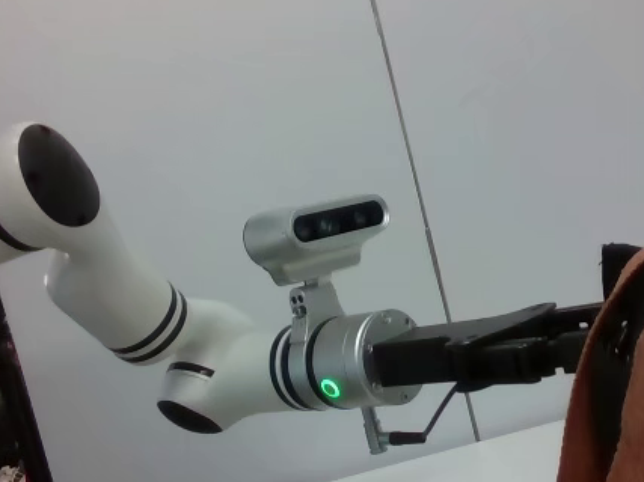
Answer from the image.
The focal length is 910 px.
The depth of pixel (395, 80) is 0.825 metres.
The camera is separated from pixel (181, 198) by 0.833 metres.
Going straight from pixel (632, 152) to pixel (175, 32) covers 0.426 metres.
